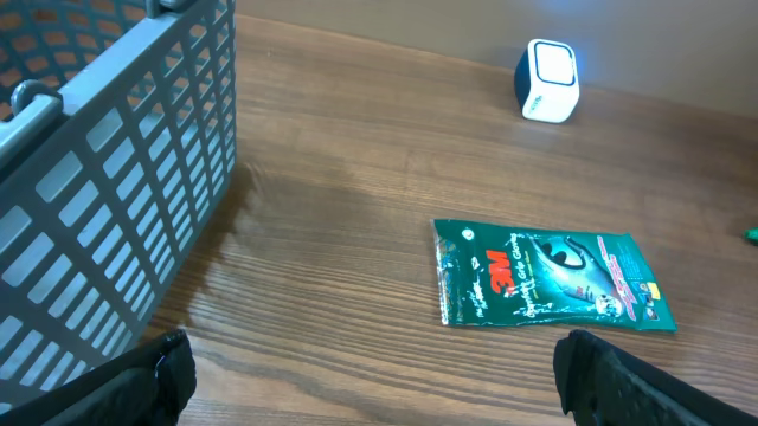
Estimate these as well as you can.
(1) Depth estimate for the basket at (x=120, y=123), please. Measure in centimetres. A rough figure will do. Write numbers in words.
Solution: Twenty-four centimetres.
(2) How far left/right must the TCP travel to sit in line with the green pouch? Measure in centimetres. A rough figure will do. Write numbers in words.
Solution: Right by eighteen centimetres.
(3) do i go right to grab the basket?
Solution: No.
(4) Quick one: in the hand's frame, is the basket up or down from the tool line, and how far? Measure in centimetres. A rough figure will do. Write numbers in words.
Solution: Up by two centimetres.
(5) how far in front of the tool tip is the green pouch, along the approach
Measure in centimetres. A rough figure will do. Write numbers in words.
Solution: Thirty-one centimetres.
